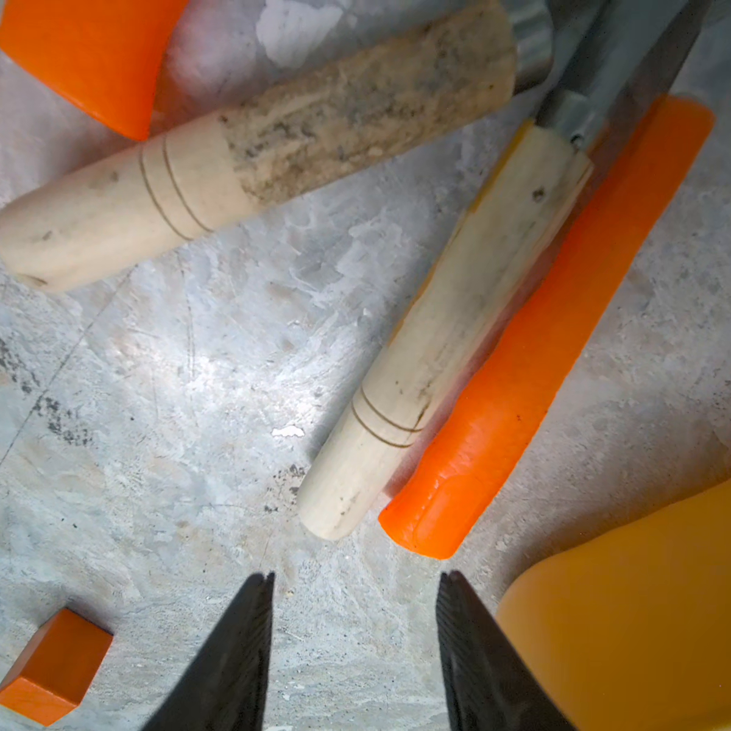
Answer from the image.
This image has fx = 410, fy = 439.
If this photo were flipped left-to-right, would the small orange cube located at (45, 683) appear to the left or right of the orange handle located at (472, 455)? right
If the small orange cube located at (45, 683) and the orange handle swapped places, which one would move rightward in the picture, the small orange cube located at (45, 683) or the orange handle? the small orange cube
Cropping away the upper part of the picture bit by bit, which of the orange handle or the small orange cube located at (45, 683) is the last to remain? the small orange cube
